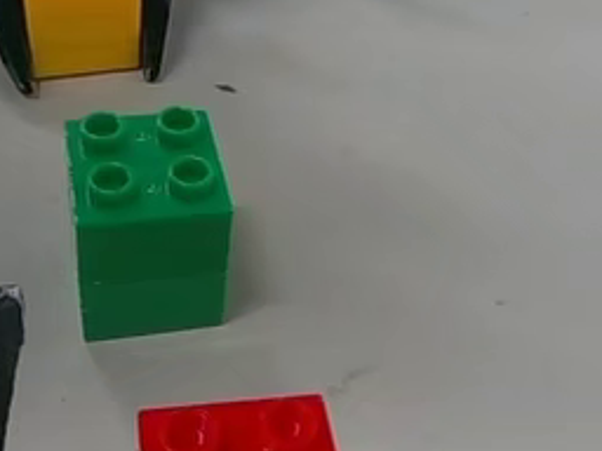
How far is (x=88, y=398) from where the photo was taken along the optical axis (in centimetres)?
19.1

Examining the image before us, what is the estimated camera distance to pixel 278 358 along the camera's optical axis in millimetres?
200

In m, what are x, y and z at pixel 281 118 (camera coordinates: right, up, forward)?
(-0.006, 0.029, 0.249)

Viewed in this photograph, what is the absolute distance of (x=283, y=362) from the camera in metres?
0.200

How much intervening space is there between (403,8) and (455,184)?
76mm

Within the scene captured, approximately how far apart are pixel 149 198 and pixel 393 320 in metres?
0.065

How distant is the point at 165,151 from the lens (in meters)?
0.188

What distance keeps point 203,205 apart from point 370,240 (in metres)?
0.058

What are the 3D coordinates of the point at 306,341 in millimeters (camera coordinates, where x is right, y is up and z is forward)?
(1, -25, 204)

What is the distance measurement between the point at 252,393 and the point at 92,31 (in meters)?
0.111

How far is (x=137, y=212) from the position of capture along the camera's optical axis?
17.8 centimetres

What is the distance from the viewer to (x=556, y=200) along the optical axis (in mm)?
244

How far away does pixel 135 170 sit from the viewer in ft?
0.596

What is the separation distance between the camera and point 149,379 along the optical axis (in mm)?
195

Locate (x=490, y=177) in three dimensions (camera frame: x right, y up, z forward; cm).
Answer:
(4.9, 1.3, 24.6)

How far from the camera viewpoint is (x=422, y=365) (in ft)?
0.668
